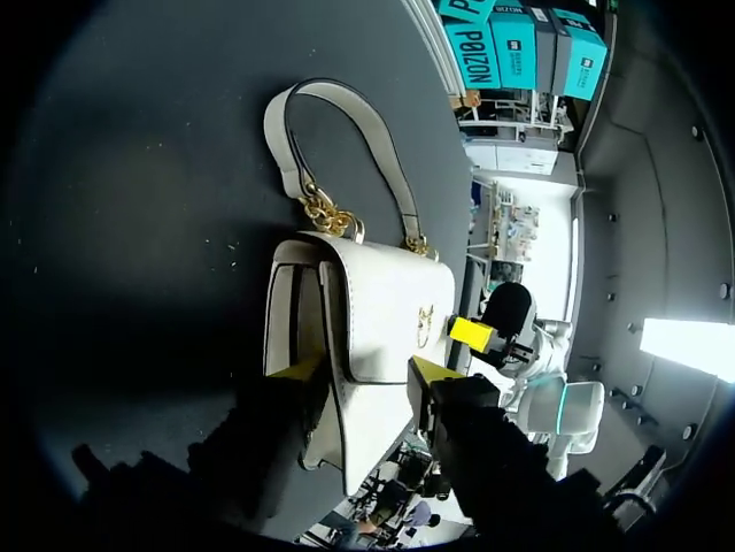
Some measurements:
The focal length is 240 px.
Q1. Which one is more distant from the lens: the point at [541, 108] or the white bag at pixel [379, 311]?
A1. The point at [541, 108].

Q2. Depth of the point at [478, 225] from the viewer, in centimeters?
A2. 432.3 cm.

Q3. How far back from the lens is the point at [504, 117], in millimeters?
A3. 2624 mm.

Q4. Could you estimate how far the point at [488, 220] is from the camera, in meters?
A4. 4.213 m.

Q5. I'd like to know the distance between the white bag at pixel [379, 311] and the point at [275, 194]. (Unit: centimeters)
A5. 7.8 cm.

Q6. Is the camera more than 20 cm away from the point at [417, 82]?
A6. Yep.

